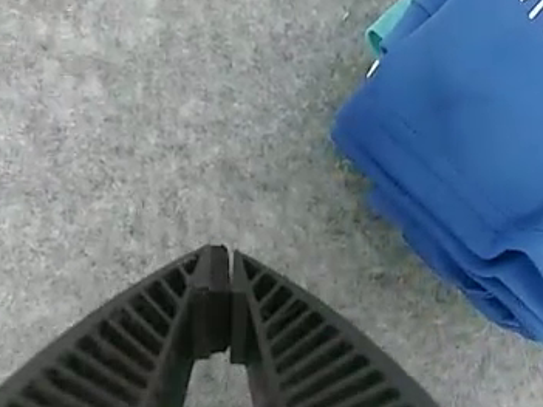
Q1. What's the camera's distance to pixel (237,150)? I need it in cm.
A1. 28.0

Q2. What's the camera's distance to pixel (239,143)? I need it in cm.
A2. 28.0

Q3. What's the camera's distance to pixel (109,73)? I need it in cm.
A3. 27.4

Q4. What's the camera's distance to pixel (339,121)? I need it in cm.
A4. 23.6

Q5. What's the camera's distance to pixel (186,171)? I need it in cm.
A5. 27.7

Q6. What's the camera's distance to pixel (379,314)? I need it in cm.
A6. 28.5

